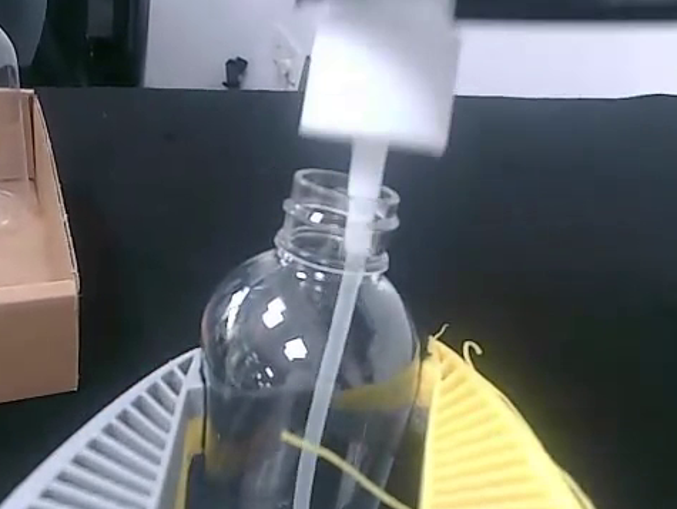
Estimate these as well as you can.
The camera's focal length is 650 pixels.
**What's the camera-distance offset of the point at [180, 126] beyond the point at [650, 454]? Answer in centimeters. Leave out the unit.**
14.1

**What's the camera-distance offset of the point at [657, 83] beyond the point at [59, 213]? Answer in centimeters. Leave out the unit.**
54.8

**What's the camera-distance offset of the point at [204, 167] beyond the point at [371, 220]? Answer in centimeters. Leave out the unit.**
29.9

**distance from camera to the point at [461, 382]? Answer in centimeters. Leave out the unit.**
12.2

